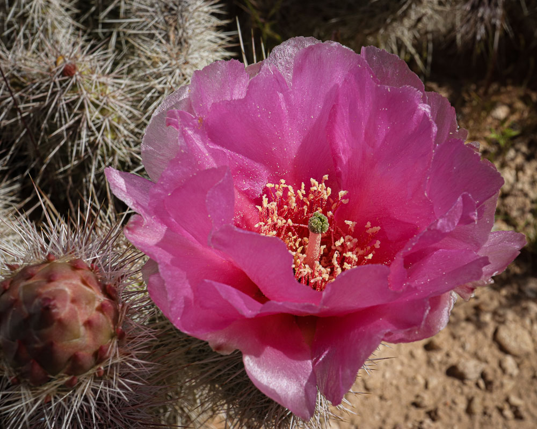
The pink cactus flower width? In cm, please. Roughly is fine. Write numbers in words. seven centimetres
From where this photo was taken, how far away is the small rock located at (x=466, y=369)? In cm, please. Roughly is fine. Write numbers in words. twenty-two centimetres
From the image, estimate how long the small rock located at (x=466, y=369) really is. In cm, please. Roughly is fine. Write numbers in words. one centimetre
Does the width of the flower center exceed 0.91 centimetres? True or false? true
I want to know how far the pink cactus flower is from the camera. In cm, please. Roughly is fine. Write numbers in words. fifteen centimetres
